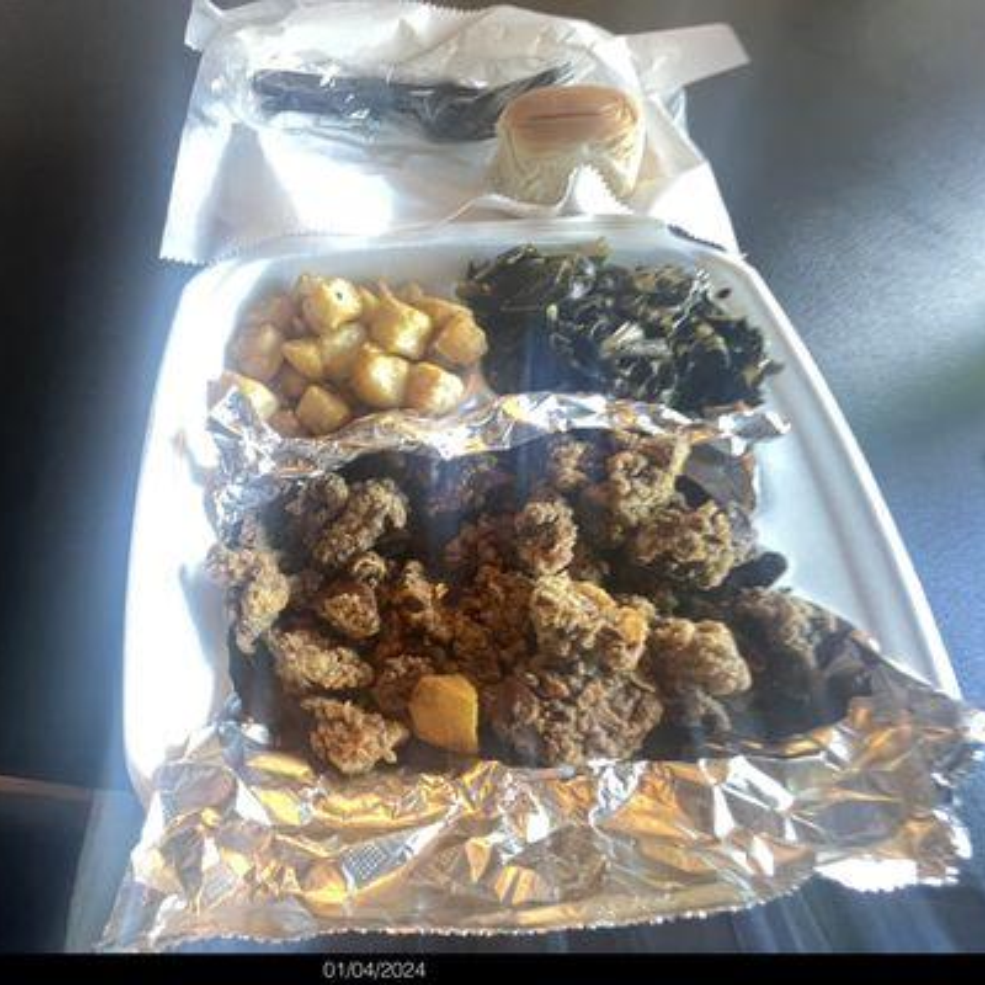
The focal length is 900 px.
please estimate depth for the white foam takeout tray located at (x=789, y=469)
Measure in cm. approx. 28.7 cm
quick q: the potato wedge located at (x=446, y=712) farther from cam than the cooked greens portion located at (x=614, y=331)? no
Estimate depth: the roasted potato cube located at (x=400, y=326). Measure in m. approx. 0.316 m
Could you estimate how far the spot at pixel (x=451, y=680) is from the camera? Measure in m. approx. 0.241 m
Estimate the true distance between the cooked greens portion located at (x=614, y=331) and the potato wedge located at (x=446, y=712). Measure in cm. approx. 15.0 cm
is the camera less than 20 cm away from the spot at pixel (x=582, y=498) no
